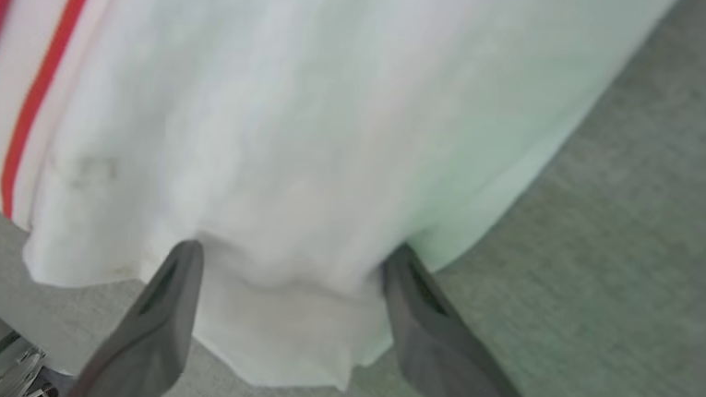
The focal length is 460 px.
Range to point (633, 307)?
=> Approximately 8.9 cm.
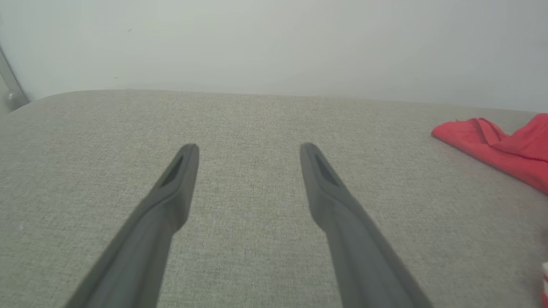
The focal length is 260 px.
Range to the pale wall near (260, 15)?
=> Approximately 48.3 cm.
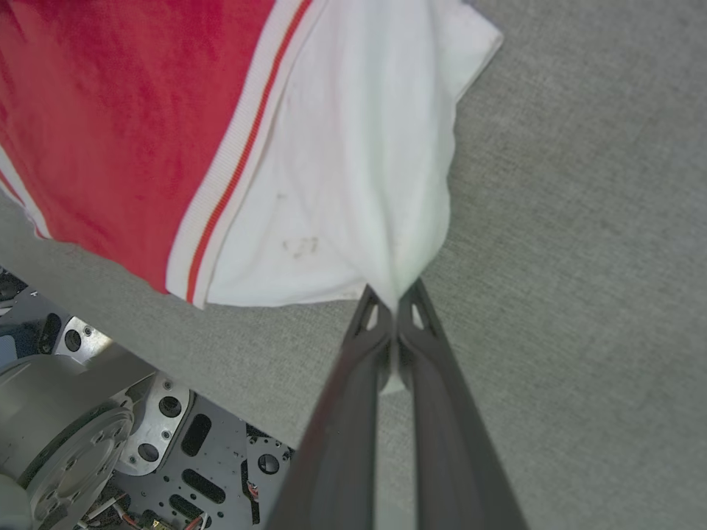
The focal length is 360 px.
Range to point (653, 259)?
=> Approximately 12.4 cm.
